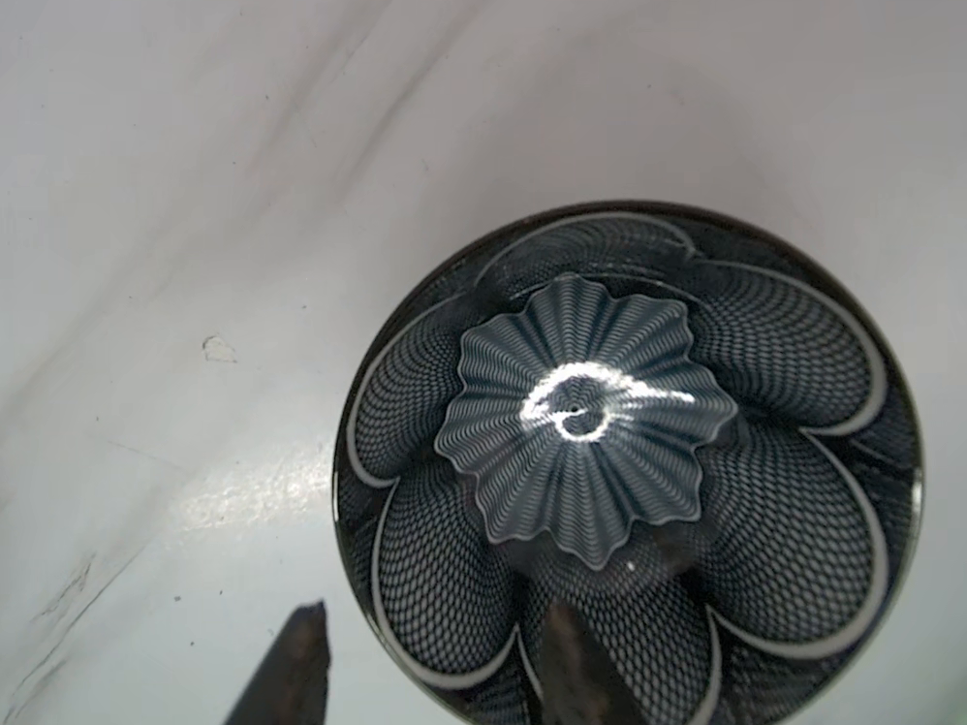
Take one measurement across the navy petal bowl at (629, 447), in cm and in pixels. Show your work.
Real size ≈ 11.8 cm
Edges: (337, 461), (920, 492)
Size in pixels = √((920 − 337)² + (492 − 461)²) = 584 px
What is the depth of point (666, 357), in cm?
17.0
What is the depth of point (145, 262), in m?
0.19
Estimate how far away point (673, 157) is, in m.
0.17
